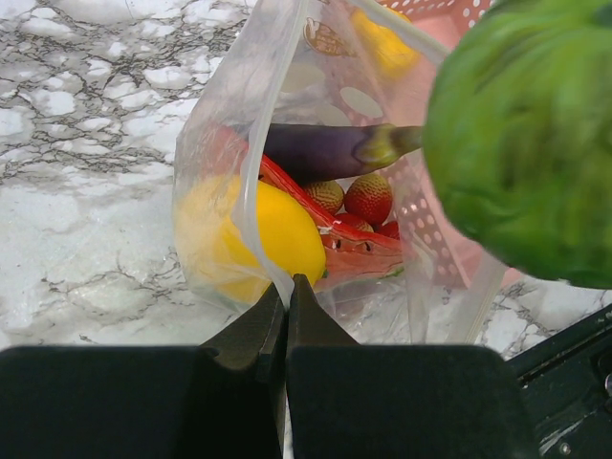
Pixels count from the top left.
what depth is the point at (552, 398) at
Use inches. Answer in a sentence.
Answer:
From where the picture was taken, the point at (552, 398) is about 15.8 inches away.
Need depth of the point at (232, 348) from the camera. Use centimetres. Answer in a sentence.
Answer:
Seen from the camera, the point at (232, 348) lies at a depth of 7.6 centimetres.
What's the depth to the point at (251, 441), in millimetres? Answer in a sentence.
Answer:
The point at (251, 441) is at a depth of 61 millimetres.
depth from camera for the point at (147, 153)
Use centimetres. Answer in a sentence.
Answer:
The depth of the point at (147, 153) is 32.1 centimetres.
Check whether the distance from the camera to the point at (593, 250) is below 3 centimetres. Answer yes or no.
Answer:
no
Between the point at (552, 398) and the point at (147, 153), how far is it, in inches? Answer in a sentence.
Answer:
The point at (147, 153) and the point at (552, 398) are 18.9 inches apart.
